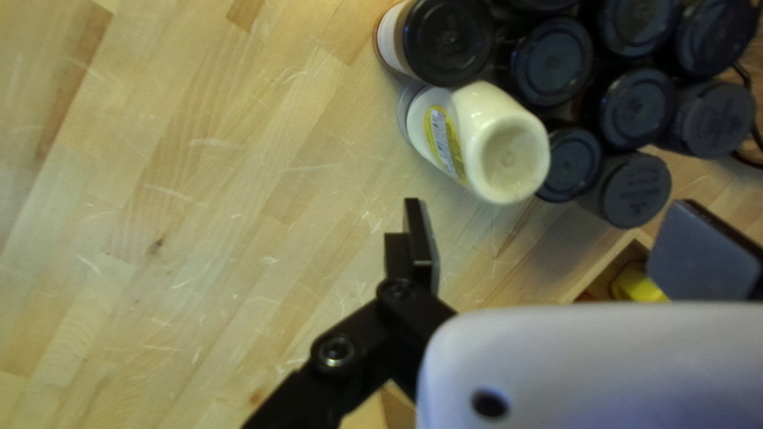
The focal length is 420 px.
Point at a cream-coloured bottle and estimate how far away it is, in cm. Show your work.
Location: (508, 155)
Opposite edges: (451, 177), (510, 95)
Size in the image = √((510 − 451)² + (177 − 95)²) = 101 px
True size ≈ 4.8 cm
Depth = focal length × true size ÷ size in the image = 420 × 4.8 ÷ 101 = 20.0 cm
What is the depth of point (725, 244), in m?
0.123
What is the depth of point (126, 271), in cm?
32.4
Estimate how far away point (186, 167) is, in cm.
30.1
